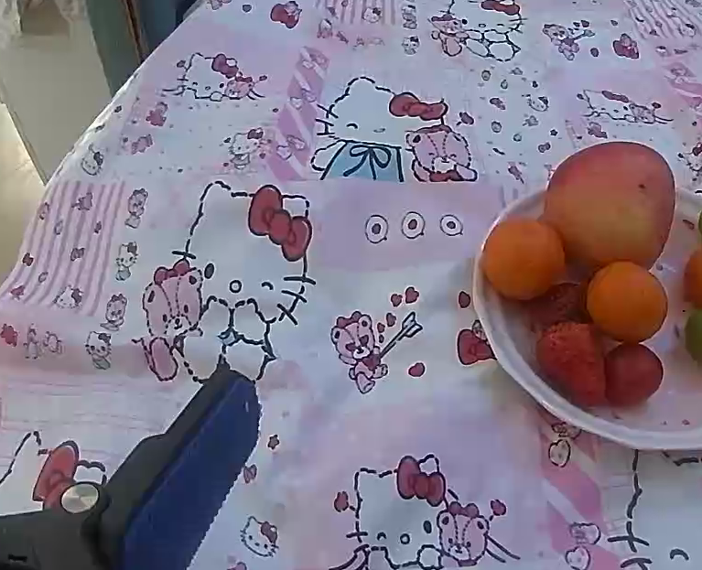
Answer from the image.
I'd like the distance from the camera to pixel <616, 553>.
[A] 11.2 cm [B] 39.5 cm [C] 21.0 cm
[C]
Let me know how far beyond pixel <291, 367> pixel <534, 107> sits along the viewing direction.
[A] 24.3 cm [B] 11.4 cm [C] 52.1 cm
[B]
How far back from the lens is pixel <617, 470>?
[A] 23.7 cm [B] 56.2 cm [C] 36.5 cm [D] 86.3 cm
[A]
